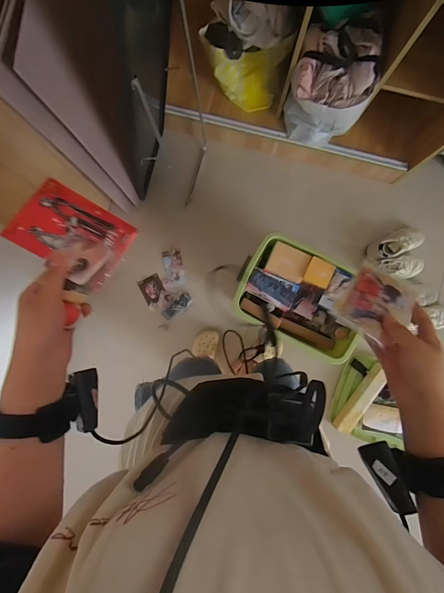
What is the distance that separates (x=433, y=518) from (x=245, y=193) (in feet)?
4.426

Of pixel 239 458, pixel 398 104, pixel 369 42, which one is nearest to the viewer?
pixel 239 458

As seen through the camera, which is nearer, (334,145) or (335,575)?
(335,575)

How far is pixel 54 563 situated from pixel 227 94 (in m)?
1.464

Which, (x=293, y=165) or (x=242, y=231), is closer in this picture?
(x=293, y=165)

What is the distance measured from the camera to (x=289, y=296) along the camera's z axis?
1.088 m

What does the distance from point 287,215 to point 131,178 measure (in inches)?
28.98

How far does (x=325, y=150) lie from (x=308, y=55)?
366 mm

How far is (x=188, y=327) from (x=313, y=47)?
48.28 inches

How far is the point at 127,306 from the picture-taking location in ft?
4.494

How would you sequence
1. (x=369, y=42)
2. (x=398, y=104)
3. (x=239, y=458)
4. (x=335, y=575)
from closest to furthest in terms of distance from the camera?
(x=335, y=575)
(x=239, y=458)
(x=369, y=42)
(x=398, y=104)

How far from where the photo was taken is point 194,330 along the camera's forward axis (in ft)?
5.081

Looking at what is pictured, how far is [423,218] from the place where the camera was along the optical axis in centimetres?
159.0

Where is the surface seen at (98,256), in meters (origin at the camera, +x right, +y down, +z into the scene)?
(-0.147, -0.047, 0.356)

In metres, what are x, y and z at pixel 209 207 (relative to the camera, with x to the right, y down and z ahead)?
(-0.063, -0.434, 1.454)

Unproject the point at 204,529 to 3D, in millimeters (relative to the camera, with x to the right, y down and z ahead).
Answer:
(-10, 129, 165)

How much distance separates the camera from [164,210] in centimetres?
139.5

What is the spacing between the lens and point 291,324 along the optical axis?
3.892 ft

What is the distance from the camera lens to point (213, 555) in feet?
0.501

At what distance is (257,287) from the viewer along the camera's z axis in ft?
3.601

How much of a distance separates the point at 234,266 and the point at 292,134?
25.55 inches

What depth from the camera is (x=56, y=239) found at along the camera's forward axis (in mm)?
374
